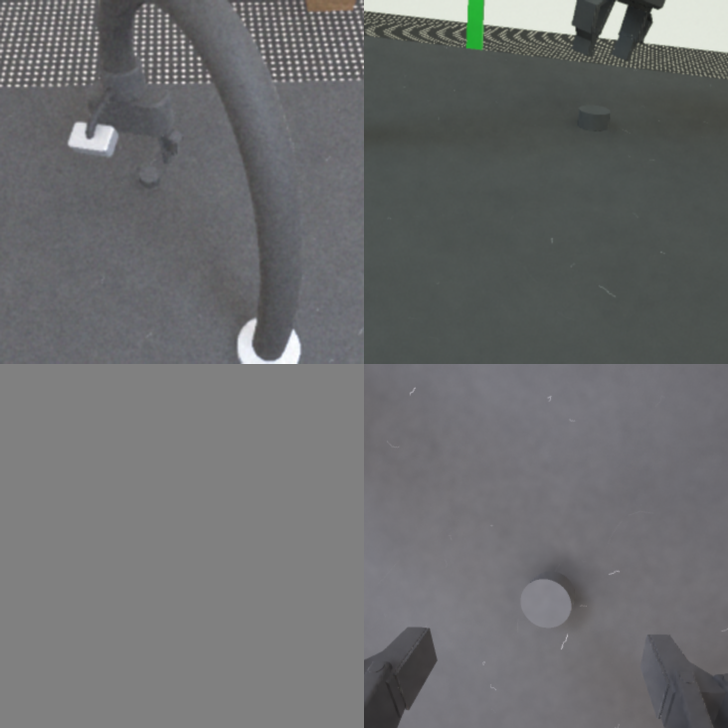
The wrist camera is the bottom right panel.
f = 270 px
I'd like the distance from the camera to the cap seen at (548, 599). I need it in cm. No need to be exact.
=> Close to 18 centimetres.
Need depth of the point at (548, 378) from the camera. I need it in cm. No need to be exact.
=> 17 centimetres, roughly.
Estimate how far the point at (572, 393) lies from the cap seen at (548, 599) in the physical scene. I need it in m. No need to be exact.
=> I get 0.13 metres.
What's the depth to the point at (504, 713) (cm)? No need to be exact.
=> Close to 23 centimetres.
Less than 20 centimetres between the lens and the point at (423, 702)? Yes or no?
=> no
